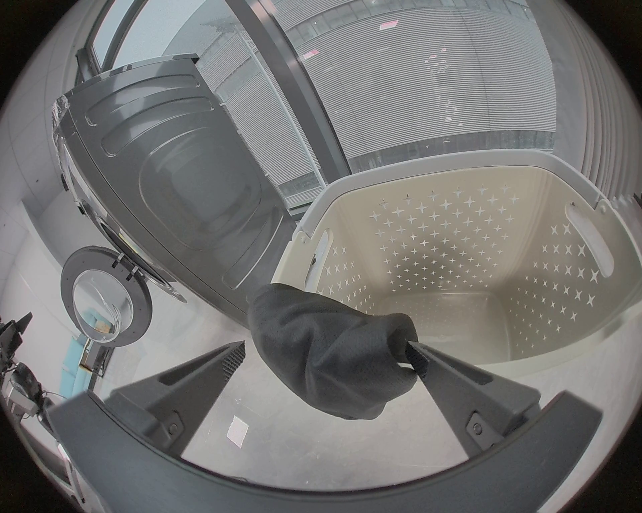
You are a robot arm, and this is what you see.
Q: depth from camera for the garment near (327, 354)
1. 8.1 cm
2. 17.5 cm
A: 1. 8.1 cm
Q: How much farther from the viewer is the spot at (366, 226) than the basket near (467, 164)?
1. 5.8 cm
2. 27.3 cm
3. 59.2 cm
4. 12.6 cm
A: 4. 12.6 cm
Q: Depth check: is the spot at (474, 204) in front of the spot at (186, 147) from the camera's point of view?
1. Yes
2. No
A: 1. Yes
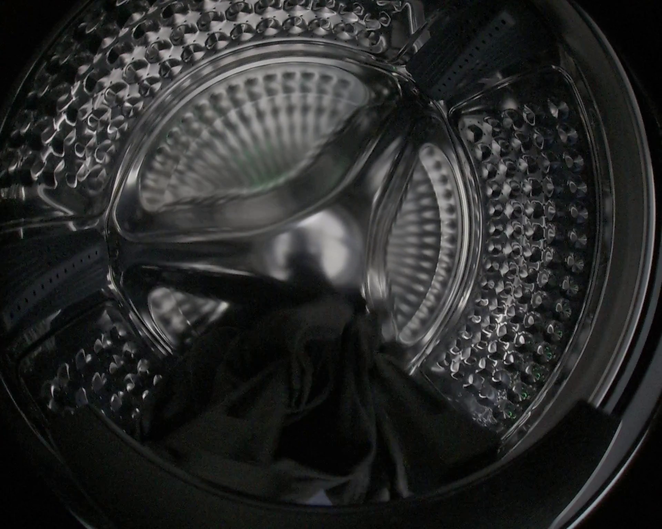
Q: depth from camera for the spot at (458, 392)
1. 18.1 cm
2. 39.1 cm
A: 1. 18.1 cm
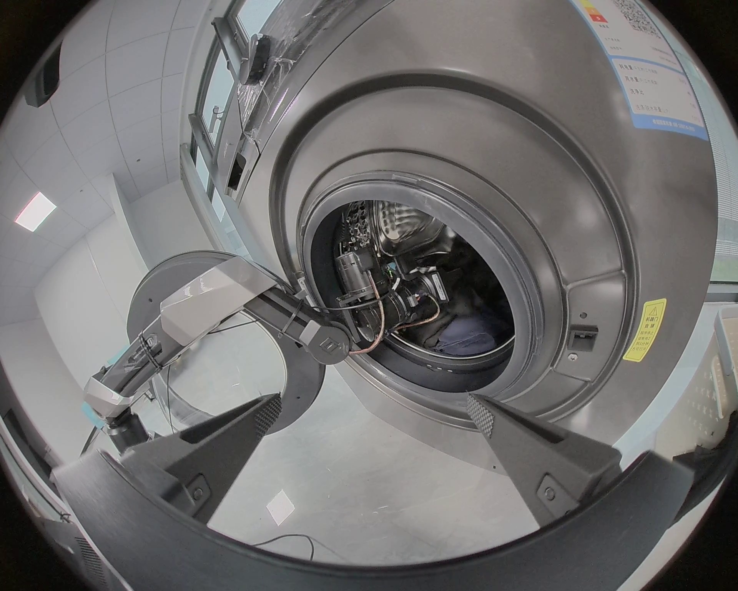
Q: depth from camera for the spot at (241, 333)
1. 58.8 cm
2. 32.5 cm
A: 2. 32.5 cm
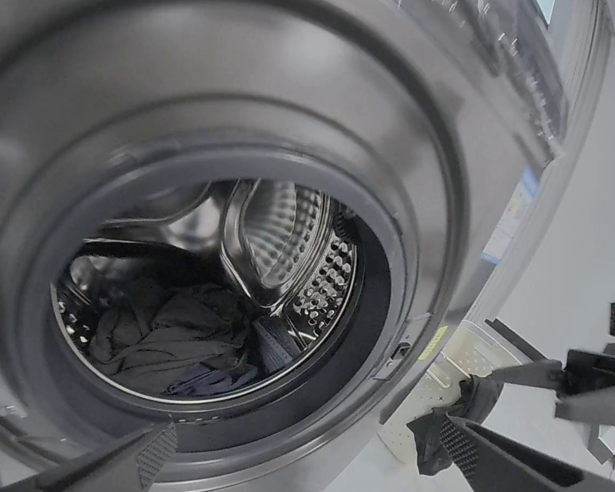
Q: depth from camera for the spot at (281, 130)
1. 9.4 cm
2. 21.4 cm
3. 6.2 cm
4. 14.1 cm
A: 4. 14.1 cm
